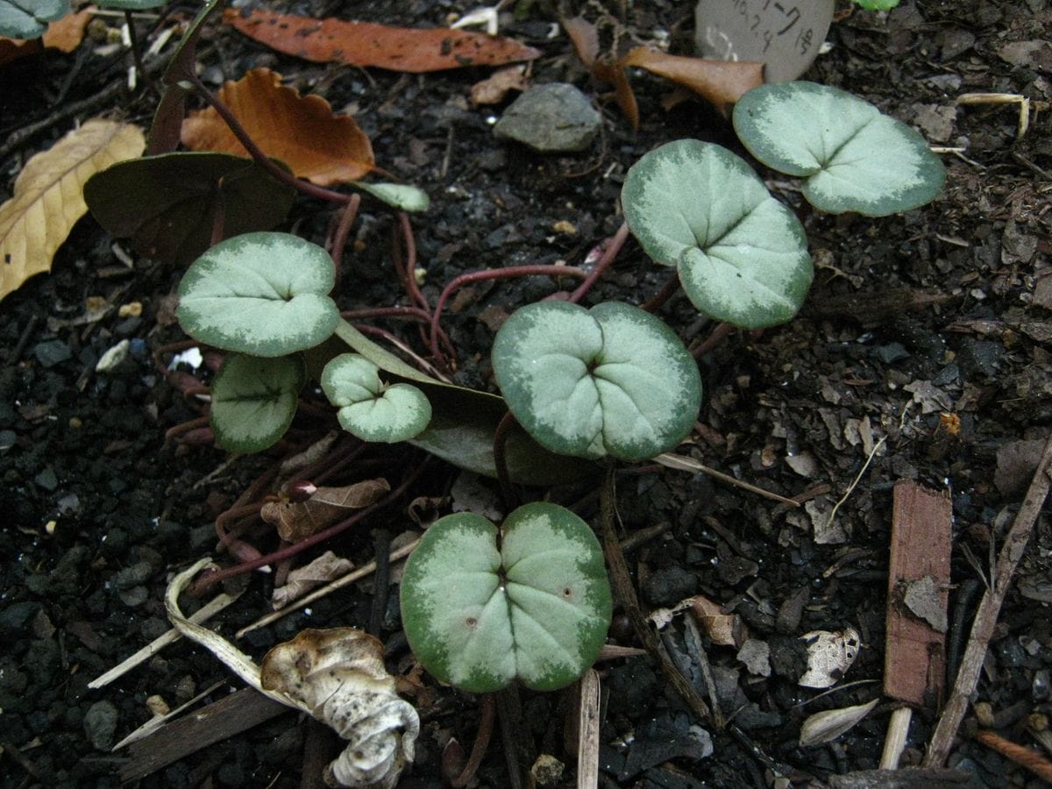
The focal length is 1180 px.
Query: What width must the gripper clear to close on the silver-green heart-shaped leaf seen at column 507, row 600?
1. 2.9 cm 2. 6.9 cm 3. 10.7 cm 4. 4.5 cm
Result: 1
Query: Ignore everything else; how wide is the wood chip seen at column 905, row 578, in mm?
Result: 9 mm
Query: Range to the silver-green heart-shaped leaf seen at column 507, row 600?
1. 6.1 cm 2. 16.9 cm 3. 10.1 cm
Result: 2
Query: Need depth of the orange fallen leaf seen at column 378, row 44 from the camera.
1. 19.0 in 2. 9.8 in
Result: 2
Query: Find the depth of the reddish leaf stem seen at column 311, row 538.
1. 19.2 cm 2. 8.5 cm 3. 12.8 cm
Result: 1
